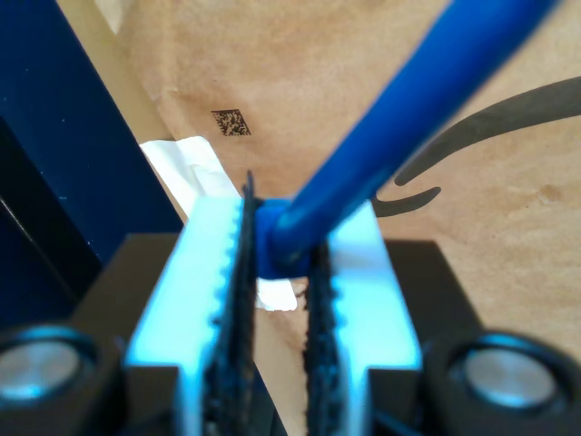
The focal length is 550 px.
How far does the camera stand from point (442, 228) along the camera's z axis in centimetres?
36.5

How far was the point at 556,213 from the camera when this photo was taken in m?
0.34

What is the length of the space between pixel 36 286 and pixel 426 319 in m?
0.41

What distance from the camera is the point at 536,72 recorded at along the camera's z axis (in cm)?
29.2

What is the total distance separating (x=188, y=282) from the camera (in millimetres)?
82

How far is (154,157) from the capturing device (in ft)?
1.13

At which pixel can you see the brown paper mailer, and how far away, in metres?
[364,54], 0.285 metres

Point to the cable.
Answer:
(399, 118)

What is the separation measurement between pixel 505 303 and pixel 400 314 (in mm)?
349

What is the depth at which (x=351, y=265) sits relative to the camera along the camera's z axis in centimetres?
8.7

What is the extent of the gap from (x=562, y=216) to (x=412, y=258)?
0.954 feet

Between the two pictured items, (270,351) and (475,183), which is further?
(270,351)

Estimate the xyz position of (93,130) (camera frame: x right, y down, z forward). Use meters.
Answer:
(-0.139, -0.058, 0.379)

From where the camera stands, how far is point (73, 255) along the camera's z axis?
44.7cm

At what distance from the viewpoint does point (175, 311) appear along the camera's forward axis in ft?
0.25

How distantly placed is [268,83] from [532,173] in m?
0.16

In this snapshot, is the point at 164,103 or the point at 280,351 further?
the point at 280,351

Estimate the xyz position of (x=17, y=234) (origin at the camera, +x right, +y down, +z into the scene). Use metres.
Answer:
(-0.203, 0.014, 0.405)
